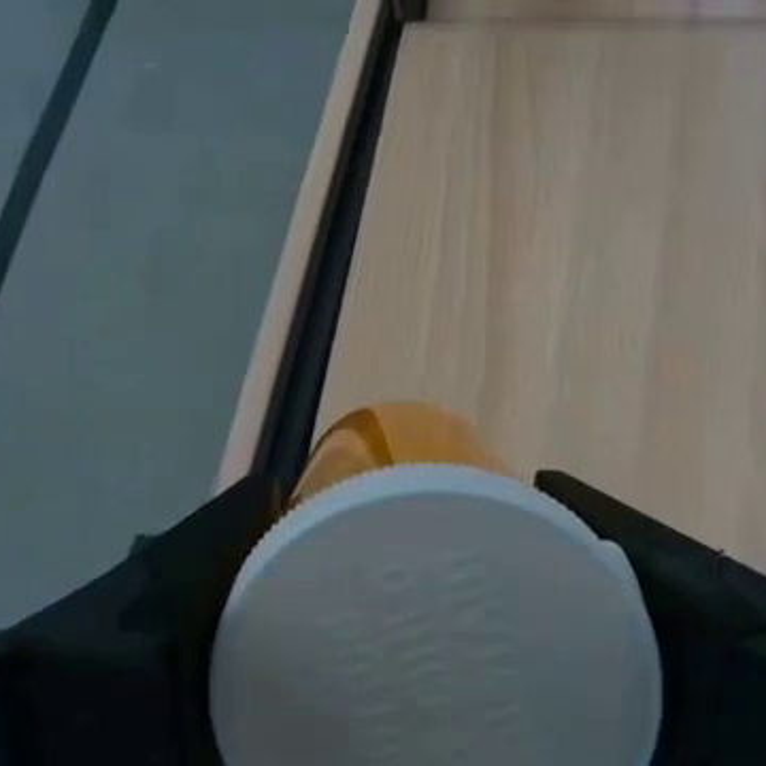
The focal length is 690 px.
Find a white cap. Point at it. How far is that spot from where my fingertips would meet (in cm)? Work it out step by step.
Where the fingertips would meet: at (418, 510), depth ~ 11.0 cm
White cap: at (437, 639), depth ~ 6.5 cm
Forward = object depth - fingertip depth = 6.5 - 11.0 = -4.5 cm
Right of the fingertips ~ -0.2 cm
Down from the fingertips ~ 0.5 cm
Straight-line distance = sqrt(forward**2 + right**2 + down**2) = sqrt((-4.5)**2 + (-0.2)**2 + 0.5**2) = 4.5 cm
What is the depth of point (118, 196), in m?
1.394
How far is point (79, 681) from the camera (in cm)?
4.1
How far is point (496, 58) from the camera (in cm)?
28.8
